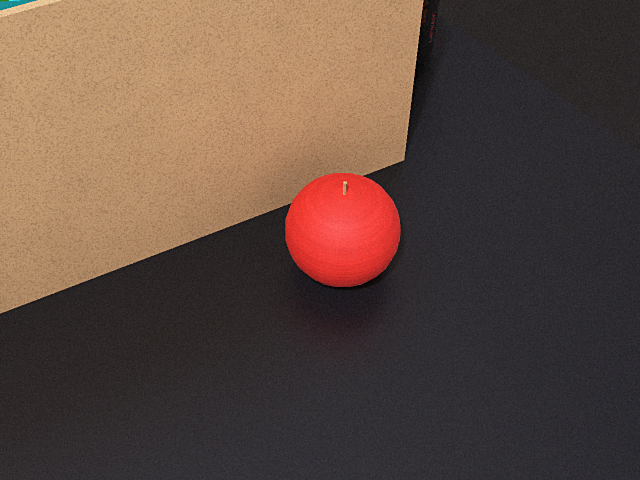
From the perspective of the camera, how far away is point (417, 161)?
0.713m

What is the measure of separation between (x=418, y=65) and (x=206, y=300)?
11.67 inches

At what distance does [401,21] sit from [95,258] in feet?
0.845

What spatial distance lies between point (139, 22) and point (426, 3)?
0.299 m

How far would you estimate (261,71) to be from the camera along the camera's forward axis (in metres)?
0.576

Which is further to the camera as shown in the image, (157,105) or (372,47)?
(372,47)

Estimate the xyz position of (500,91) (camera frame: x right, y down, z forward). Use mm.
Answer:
(150, -123, 766)

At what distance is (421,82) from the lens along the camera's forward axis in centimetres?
77.2

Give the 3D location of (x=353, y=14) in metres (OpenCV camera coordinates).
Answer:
(0.021, -0.141, 0.579)

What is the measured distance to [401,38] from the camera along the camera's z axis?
61.6cm

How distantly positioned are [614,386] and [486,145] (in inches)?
8.83

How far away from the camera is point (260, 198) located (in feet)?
2.172

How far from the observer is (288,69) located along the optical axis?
0.586m

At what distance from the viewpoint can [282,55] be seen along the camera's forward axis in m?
0.575

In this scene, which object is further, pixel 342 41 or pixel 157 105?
pixel 342 41

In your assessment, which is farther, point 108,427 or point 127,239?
point 127,239

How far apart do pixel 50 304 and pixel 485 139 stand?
1.156 ft

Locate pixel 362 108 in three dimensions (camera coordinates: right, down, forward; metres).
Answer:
(0.030, -0.092, 0.647)

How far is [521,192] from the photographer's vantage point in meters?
0.693

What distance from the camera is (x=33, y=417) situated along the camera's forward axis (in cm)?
56.6
